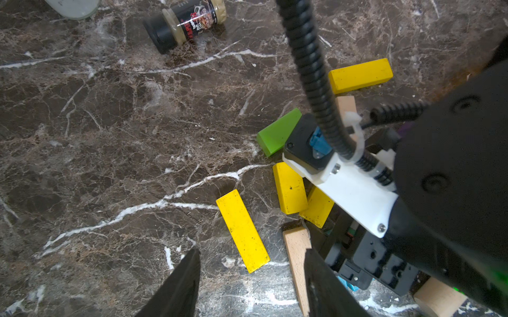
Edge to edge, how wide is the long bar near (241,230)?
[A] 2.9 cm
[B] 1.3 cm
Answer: A
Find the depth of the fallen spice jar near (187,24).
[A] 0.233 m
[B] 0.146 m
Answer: A
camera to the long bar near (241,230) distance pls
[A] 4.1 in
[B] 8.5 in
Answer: B
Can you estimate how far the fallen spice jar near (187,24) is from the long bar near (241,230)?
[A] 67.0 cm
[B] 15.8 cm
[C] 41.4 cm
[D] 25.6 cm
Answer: D
